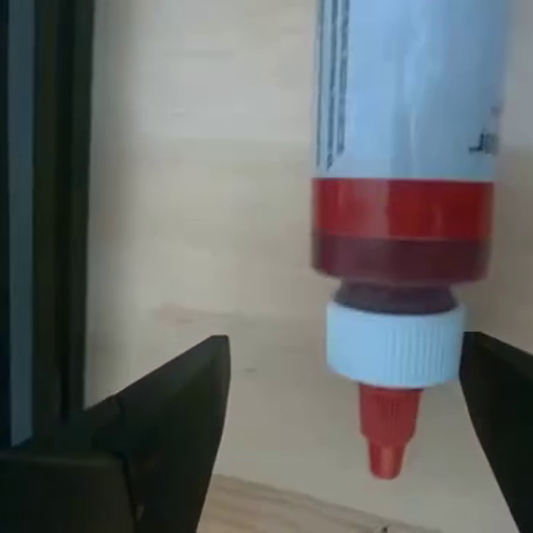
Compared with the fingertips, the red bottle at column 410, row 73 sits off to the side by 0.7 cm right.
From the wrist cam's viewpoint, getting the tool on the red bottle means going up.
